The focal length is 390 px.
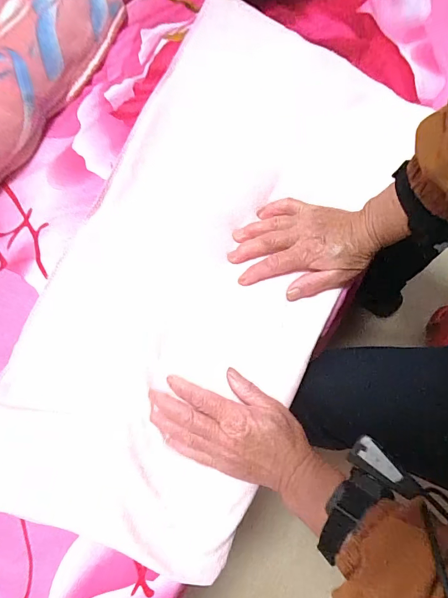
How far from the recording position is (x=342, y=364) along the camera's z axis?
48.1 cm

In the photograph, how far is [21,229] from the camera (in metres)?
0.503

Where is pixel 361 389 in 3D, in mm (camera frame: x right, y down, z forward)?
(179, 120, 473)

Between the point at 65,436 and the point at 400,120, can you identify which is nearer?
the point at 65,436

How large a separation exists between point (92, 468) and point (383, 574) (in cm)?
29.5

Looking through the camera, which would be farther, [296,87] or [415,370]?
[296,87]

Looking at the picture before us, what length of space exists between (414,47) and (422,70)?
0.110ft

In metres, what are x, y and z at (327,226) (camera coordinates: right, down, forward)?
(0.122, -0.079, 0.456)

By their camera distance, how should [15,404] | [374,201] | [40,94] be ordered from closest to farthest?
[15,404], [374,201], [40,94]

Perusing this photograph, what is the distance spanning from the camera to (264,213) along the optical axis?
0.498 m

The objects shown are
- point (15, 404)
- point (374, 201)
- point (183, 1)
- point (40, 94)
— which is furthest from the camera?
point (183, 1)

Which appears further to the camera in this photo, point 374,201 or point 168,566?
point 374,201

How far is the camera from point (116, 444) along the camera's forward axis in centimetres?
40.6

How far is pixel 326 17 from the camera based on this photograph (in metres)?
0.566

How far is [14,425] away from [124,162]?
0.318 meters

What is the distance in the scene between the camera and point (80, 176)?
20.33 inches

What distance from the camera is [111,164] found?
0.512 meters

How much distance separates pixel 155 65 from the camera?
567 millimetres

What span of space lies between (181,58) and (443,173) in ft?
1.258

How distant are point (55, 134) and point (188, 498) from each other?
0.481m

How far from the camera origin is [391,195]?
0.420 metres

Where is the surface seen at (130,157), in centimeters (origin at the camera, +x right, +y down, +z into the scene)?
(-10.8, -16.0, 49.9)

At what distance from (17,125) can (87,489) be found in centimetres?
41.7
